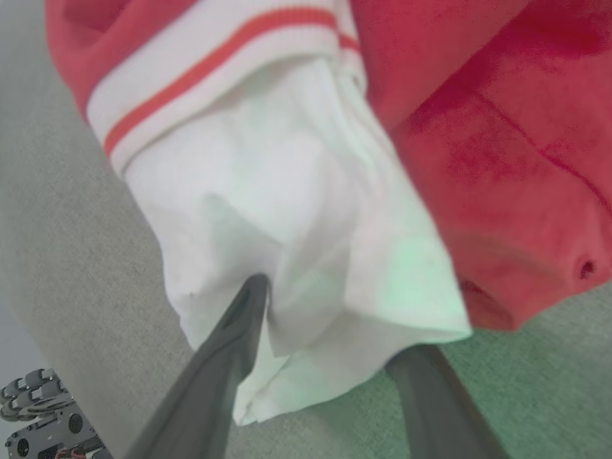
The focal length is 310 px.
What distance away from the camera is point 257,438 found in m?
0.131

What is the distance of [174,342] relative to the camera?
15.4 centimetres

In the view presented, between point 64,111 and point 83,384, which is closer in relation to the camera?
point 83,384

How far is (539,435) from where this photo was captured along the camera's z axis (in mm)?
99

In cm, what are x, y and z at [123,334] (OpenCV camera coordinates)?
(-9.7, 5.6, 16.8)

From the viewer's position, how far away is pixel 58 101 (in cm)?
22.9

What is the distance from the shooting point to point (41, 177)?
8.71 inches

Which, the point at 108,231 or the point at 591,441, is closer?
the point at 591,441

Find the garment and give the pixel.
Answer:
(509,160)

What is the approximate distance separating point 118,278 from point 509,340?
18.9 centimetres

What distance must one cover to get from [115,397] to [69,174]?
0.474ft

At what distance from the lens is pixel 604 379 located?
0.096m

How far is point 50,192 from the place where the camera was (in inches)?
8.43

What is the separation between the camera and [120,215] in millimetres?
184

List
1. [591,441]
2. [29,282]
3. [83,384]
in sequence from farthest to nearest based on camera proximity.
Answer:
[29,282], [83,384], [591,441]

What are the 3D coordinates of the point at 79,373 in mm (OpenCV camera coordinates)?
(-127, 81, 176)

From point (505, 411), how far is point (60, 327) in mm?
231

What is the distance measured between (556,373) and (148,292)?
17.9cm
